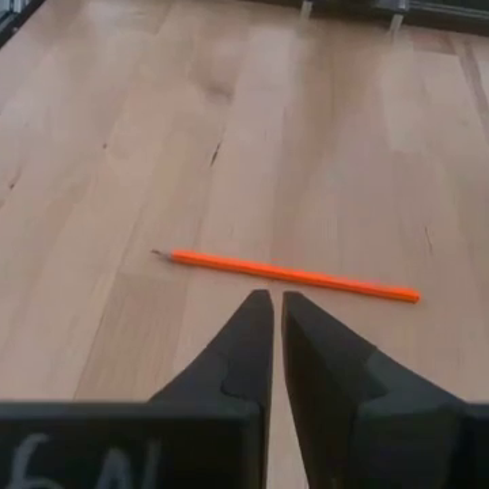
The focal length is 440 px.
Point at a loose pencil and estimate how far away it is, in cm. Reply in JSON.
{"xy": [294, 277], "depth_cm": 28.7}
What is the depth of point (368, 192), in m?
0.35
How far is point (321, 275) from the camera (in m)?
0.29
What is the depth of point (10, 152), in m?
0.34
